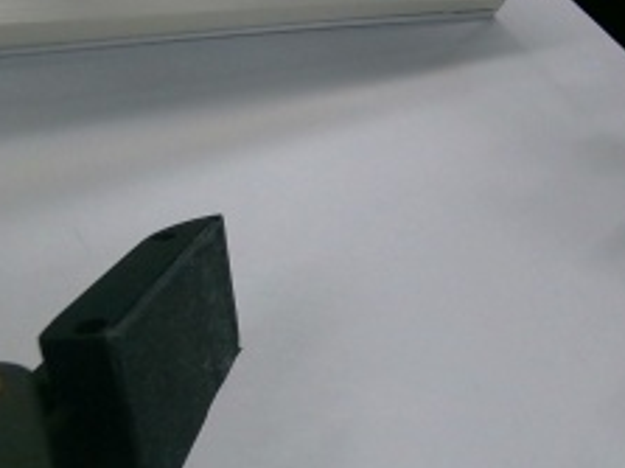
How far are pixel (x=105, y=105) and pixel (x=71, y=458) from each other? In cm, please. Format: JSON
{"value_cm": 19.1}
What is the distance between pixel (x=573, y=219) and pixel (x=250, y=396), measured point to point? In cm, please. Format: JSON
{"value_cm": 20.6}
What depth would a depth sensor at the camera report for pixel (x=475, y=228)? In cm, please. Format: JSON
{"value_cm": 27.7}
